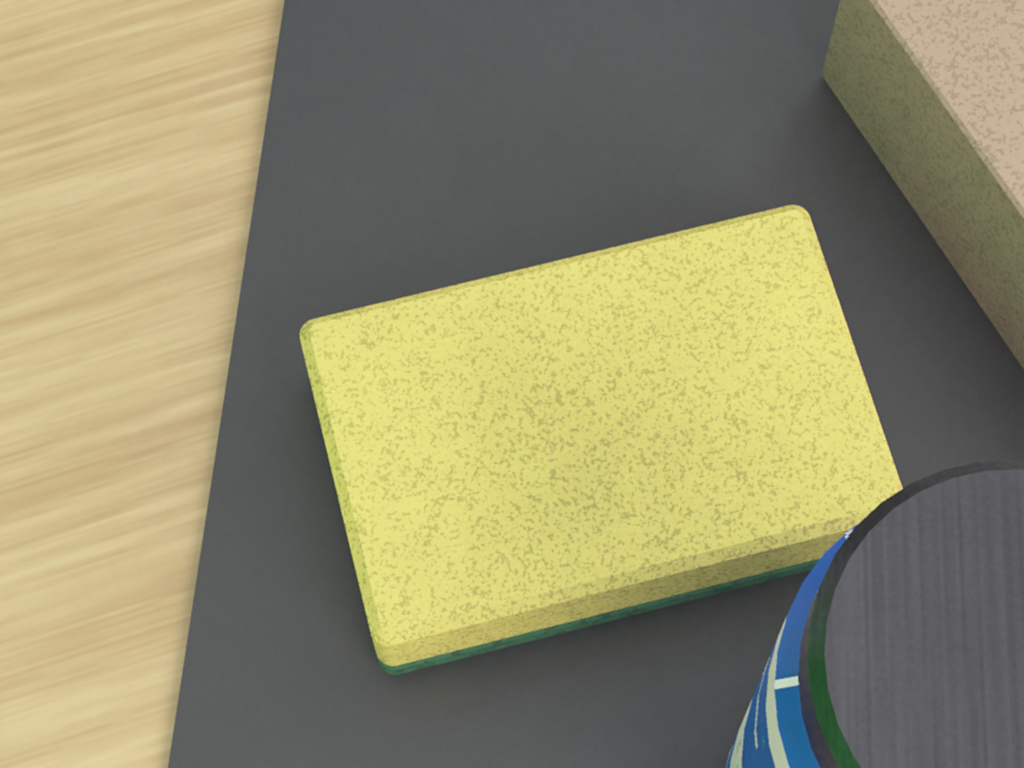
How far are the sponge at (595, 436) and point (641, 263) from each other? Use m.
0.036 meters
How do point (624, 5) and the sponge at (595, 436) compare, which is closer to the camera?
the sponge at (595, 436)
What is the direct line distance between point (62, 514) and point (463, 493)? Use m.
0.084 meters
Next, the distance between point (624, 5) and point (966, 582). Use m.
0.208 meters
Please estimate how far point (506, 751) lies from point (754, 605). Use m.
0.055 meters
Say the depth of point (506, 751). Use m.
0.405 meters
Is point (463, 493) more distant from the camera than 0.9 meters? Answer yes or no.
no
